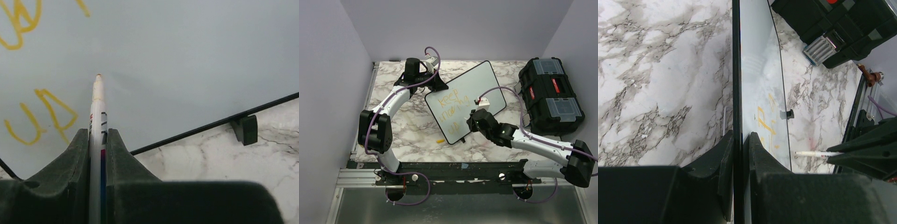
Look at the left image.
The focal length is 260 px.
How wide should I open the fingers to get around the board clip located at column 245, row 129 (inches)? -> 0.8 in, roughly.
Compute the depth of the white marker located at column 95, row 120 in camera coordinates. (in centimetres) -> It's about 14.5 cm away.
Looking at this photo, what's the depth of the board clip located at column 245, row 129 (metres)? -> I'd say 0.224 m.
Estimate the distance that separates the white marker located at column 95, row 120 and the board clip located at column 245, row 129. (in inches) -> Approximately 5.8 in.
